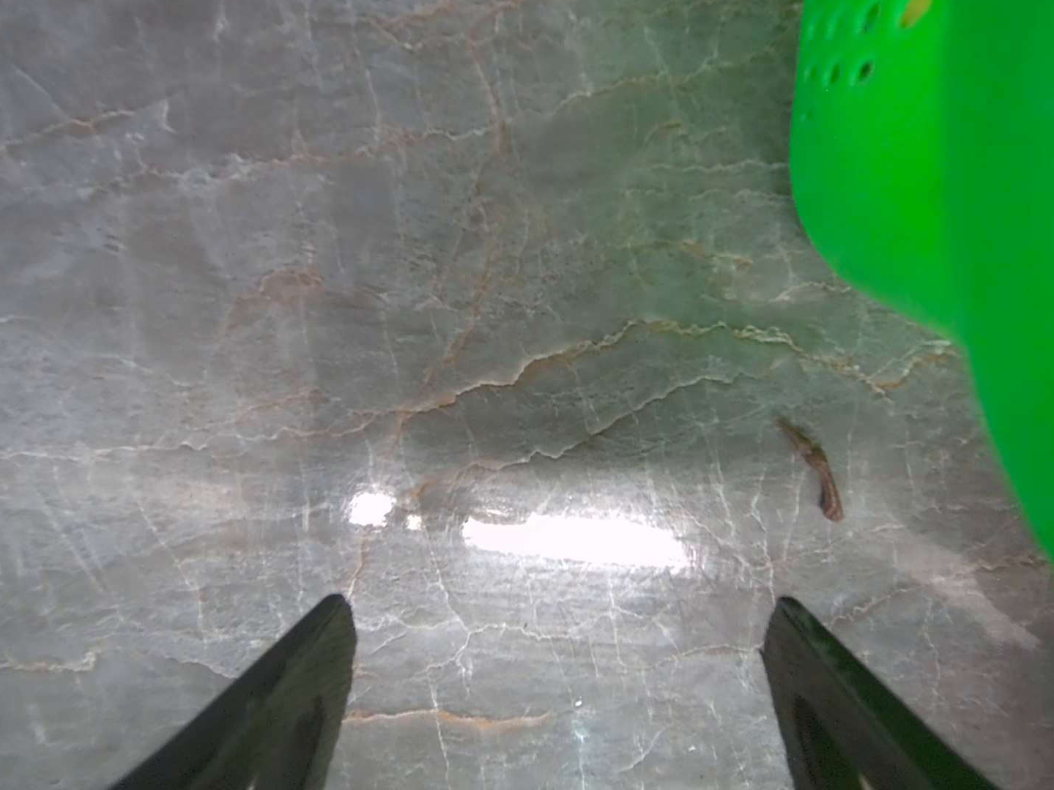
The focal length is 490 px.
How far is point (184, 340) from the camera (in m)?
0.116
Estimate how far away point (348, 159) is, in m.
0.111
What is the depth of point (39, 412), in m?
0.116
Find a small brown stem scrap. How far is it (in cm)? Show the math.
Pixel: (812, 452)
Opposite edges: (795, 425), (841, 519)
Size in pixels = sqrt((841 - 795)**2 + (519 - 425)**2) = 105 px
True size ~ 2.9 cm
Distance = focal length * true size / size in pixels = 490 * 2.9 / 105 = 13.5 cm
